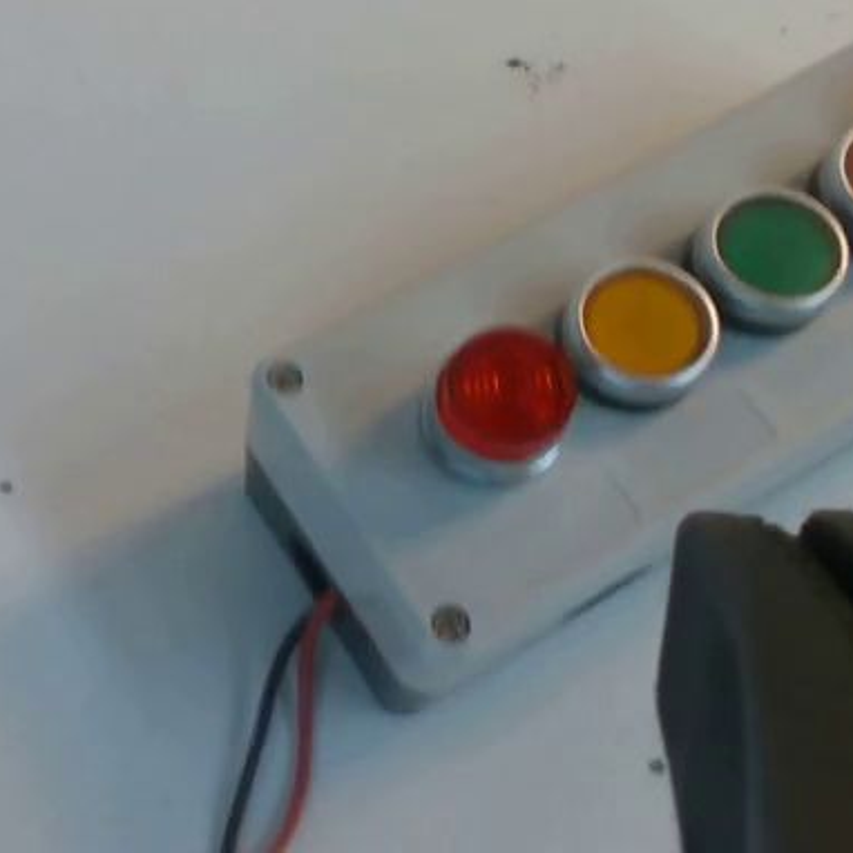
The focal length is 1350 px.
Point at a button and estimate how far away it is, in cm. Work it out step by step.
Location: (641, 327)
Edges: (588, 384), (693, 280)
Size in pixels = sqrt((693 - 588)^2 + (384 - 280)^2) = 148 px
Actual size: about 2.9 cm
Depth = focal length * actual size / size in pixels = 1350 * 2.9 / 148 = 26.5 cm
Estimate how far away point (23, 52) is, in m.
0.375
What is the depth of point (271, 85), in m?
0.372
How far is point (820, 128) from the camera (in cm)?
29.3
